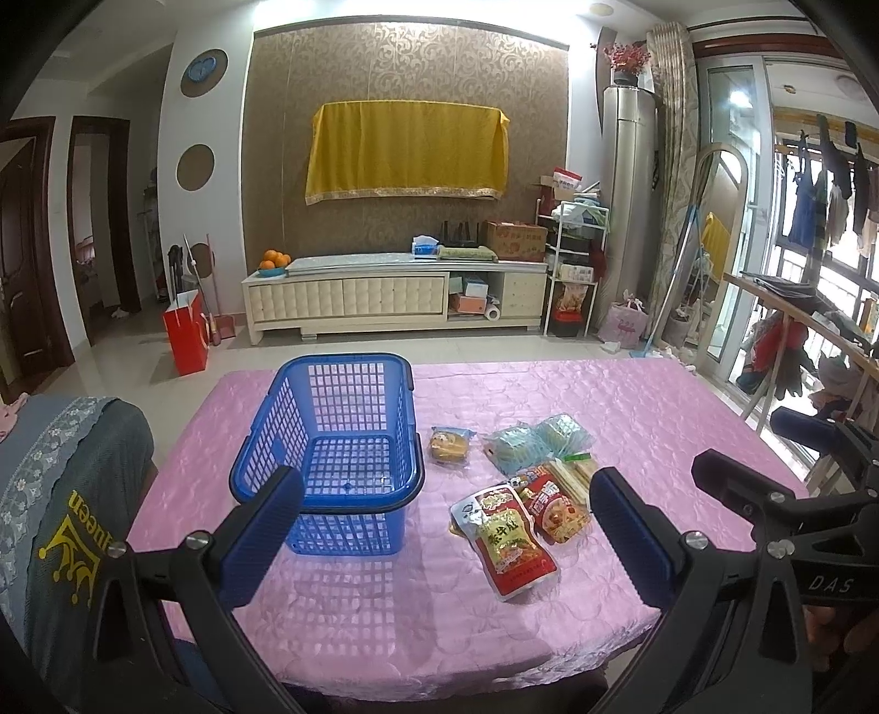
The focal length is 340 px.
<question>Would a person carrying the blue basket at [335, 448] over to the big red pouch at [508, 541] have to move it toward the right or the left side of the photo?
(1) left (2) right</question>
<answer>2</answer>
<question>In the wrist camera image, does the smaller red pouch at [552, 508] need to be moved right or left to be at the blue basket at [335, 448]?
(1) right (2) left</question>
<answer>2</answer>
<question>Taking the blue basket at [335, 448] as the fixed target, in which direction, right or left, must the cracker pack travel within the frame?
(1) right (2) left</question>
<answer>2</answer>
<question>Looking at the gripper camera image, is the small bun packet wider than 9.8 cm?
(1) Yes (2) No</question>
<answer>2</answer>
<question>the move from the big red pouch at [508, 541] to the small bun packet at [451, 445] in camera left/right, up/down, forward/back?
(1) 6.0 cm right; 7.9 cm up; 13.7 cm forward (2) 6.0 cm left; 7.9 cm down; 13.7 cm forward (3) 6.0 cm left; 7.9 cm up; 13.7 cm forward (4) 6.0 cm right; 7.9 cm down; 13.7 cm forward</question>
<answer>3</answer>
